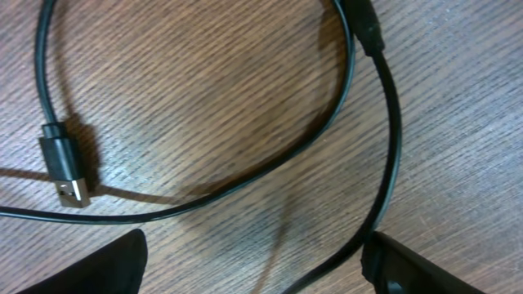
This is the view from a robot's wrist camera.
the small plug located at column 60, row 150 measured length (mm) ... 35
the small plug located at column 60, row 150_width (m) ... 0.013
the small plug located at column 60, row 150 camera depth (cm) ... 9.9
